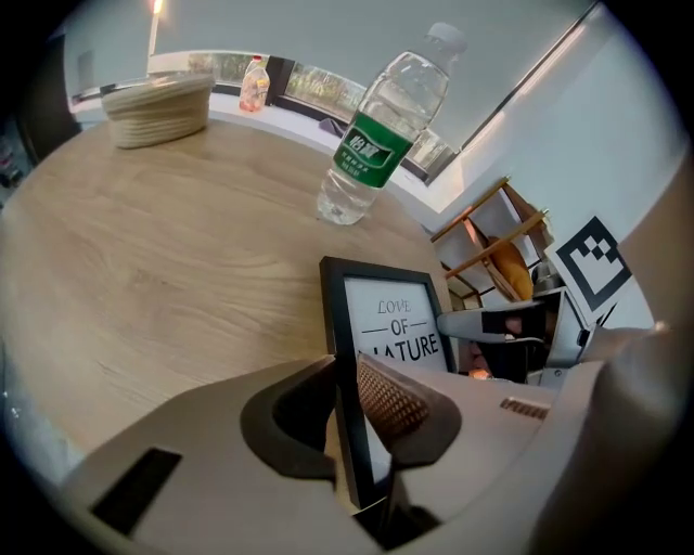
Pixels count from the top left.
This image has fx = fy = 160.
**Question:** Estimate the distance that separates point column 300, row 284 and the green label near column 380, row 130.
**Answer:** approx. 154 millimeters

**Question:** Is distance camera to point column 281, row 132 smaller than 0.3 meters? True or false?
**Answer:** false

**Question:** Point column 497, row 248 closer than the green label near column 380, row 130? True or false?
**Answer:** false

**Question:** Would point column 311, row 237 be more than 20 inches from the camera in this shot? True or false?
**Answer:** false

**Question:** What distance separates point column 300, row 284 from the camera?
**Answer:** approx. 140 millimeters

